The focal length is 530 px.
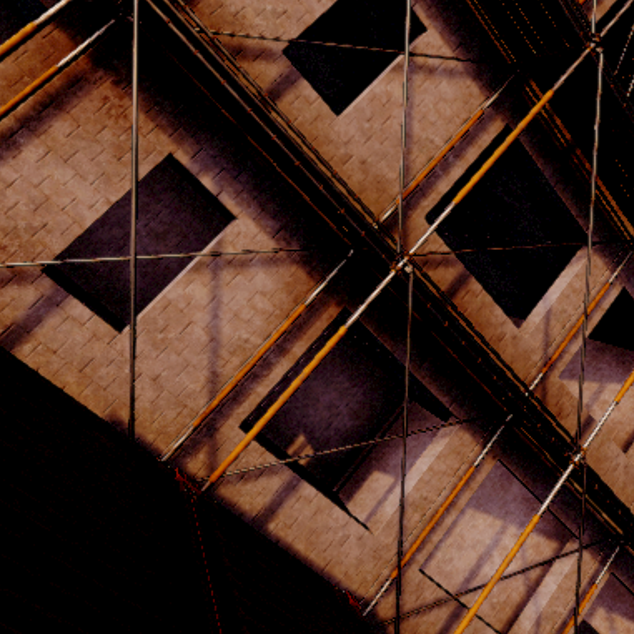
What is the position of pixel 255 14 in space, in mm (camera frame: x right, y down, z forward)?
(-801, -3942, 6590)

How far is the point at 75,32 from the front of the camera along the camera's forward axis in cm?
606

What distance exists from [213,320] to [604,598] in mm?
12771

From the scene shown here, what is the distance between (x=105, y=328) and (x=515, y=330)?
6.25 metres

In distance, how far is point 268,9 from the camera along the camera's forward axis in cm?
663

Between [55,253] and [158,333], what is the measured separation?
4.94 feet

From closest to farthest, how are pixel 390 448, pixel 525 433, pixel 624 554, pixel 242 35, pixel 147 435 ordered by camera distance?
1. pixel 242 35
2. pixel 147 435
3. pixel 525 433
4. pixel 624 554
5. pixel 390 448

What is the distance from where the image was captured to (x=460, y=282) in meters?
8.33

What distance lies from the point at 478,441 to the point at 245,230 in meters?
5.23

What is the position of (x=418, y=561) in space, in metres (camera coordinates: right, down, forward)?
(1.68, 3.87, 9.03)

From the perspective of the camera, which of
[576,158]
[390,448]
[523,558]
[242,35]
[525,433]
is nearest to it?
[242,35]

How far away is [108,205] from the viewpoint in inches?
258

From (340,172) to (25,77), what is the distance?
3.87m

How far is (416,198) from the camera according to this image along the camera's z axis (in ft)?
25.6

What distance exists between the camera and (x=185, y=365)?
23.7 feet

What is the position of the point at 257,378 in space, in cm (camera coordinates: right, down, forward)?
(-78, 80, 756)

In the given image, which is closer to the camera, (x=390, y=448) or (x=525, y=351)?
(x=525, y=351)

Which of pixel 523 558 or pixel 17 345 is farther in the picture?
pixel 523 558

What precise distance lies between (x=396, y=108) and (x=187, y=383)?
4.80 meters

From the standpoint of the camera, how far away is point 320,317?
7685 millimetres

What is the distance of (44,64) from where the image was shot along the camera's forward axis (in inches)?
238

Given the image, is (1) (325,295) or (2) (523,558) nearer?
(1) (325,295)

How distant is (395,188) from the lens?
7.67 meters
